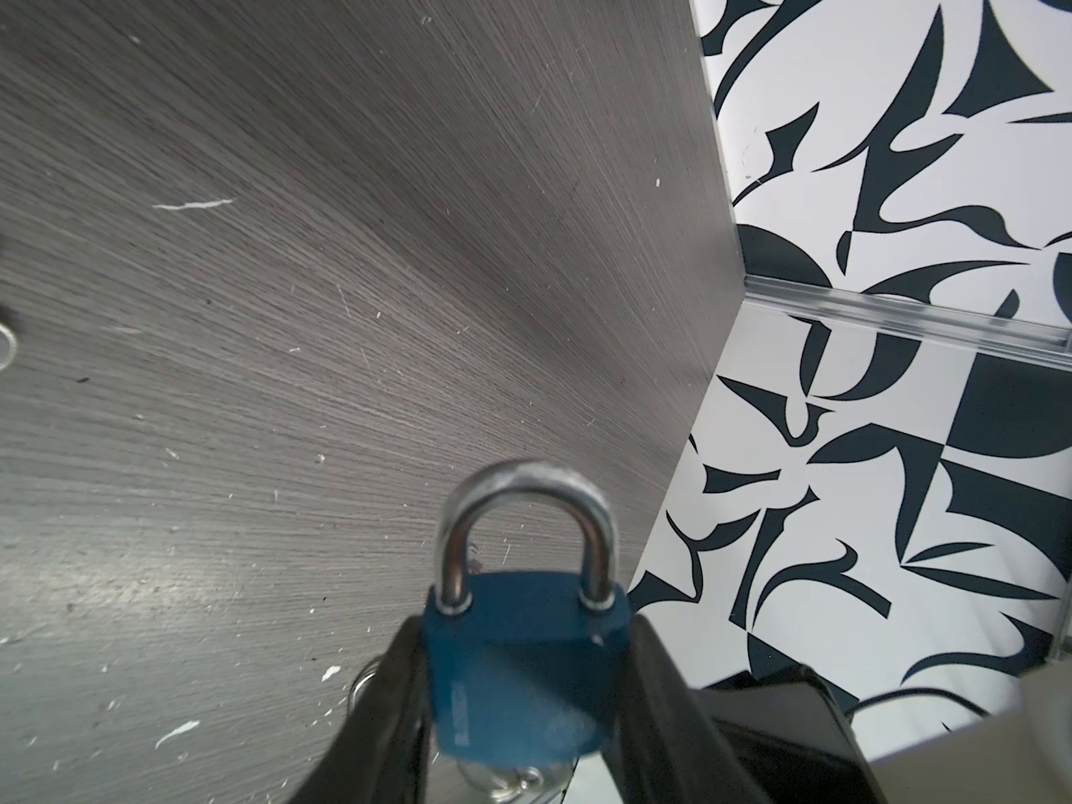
Looking at the picture, what's the actual width of the blue padlock? Give it in inches.
1.4
